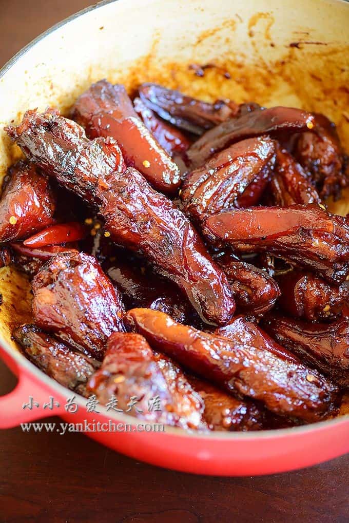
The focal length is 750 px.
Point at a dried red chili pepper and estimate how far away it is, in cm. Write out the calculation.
Location: (57, 235)
Endpoints: (23, 243), (86, 228)
Size in the image = sqrt((86 - 23)^2 + (243 - 228)^2) = 65 px
True size ≈ 3.9 cm
Distance from the camera = focal length * true size / size in the image = 750 * 3.9 / 65 = 45.0 cm
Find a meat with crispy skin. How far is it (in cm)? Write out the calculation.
Location: (128, 209)
Endpoints: (26, 113), (233, 309)
Size in the image = sqrt((233 - 26)^2 + (309 - 113)^2) = 285 px
True size ≈ 16.6 cm
Distance from the camera = focal length * true size / size in the image = 750 * 16.6 / 285 = 43.7 cm
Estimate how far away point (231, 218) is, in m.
0.44
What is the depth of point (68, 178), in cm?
43.8
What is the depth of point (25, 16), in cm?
61.2
